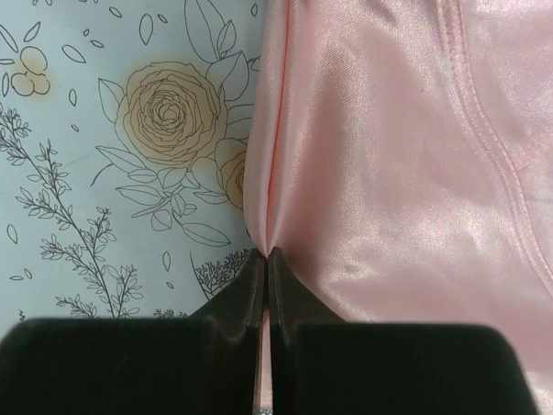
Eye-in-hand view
Q: distance from camera to the napkin near (408, 151)? [inches] No need to be exact.
A: 6
Q: distance from camera to point (441, 110)? [inches] No need to be exact.
A: 5
Q: distance from camera to point (106, 143)? [inches] No need to be exact.
A: 5
Q: distance from camera to point (346, 98)? [inches] No need to be exact.
A: 5
